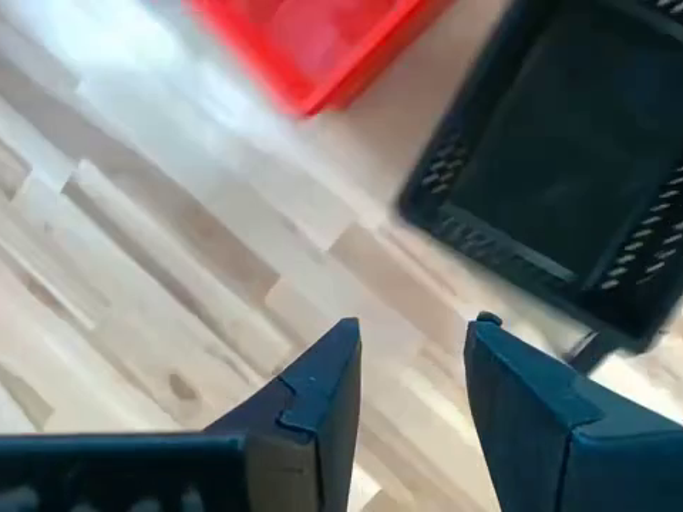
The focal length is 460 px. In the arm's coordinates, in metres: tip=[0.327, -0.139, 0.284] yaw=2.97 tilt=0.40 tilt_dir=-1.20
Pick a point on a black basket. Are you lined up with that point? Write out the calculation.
Black basket: at (680, 111)
Going straight down, the gripper lands at: (457, 275)
Gap right in the image: about 0.166 m
Gap up in the image: about 0.126 m
Image right, in the arm's axes = (cos(yaw), sin(yaw)) = (cos(2.97), sin(2.97)) = (-0.985, 0.171)
Image up, in the arm's axes = (-sin(yaw), cos(yaw)) = (-0.171, -0.985)
Move = gap right * image right + gap up * image up = 0.166 * (-0.985, 0.171) + 0.126 * (-0.171, -0.985) = (-0.185, -0.096) m
Target = tip + move = (0.327, -0.139) + (-0.185, -0.096) = (0.142, -0.235) m
Length of the move = sqrt((-0.185)^2 + (-0.096)^2) = 0.208 m
Lined up (within 0.02 m)? 0.208 >= 0.02, so no
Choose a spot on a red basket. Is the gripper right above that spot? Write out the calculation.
Red basket: at (316, 44)
Going straight down, the gripper lands at: (457, 275)
Gap right in the image: about -0.122 m
Gap up in the image: about 0.200 m
Image right, in the arm's axes = (cos(yaw), sin(yaw)) = (cos(2.97), sin(2.97)) = (-0.985, 0.171)
Image up, in the arm's axes = (-sin(yaw), cos(yaw)) = (-0.171, -0.985)
Move = gap right * image right + gap up * image up = -0.122 * (-0.985, 0.171) + 0.200 * (-0.171, -0.985) = (0.086, -0.218) m
Target = tip + move = (0.327, -0.139) + (0.086, -0.218) = (0.413, -0.357) m
Length of the move = sqrt(0.086^2 + (-0.218)^2) = 0.234 m
Lined up (within 0.02 m)? 0.234 >= 0.02, so no
